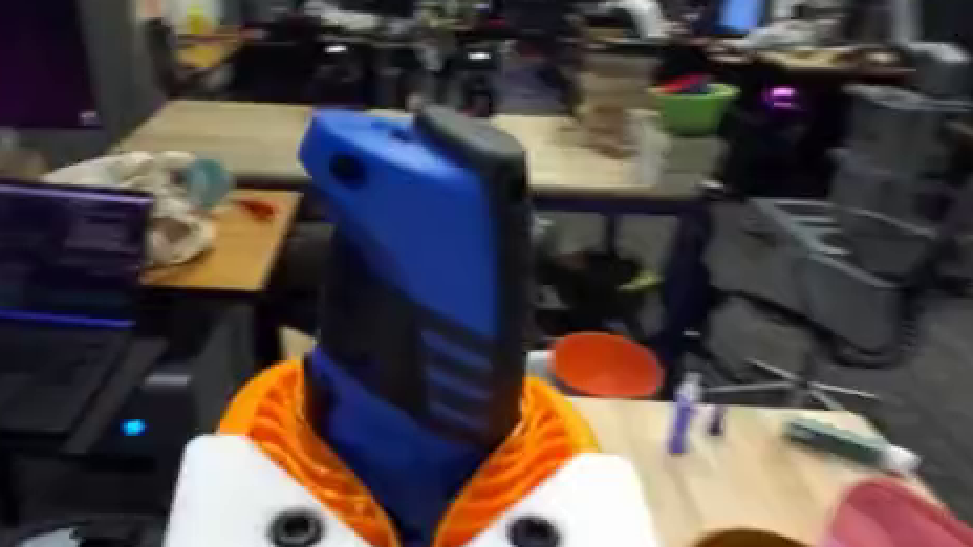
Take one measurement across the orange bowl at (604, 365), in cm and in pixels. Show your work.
Actual span ≈ 15.1 cm
Edge pixels: (553, 358), (661, 373)
Span in pixels = √((661 − 553)² + (373 − 358)²) = 109 px
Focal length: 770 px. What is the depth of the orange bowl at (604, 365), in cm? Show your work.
Distance from the camera = focal length × actual span ÷ span in pixels = 770 × 15.1 ÷ 109 = 106.7 cm
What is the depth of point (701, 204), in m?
2.10
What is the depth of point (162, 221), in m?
1.39
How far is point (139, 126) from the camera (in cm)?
261.5
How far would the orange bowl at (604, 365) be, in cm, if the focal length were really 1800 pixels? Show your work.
Distance from the camera = focal length × actual span ÷ span in pixels = 1800 × 15.1 ÷ 109 = 249.4 cm
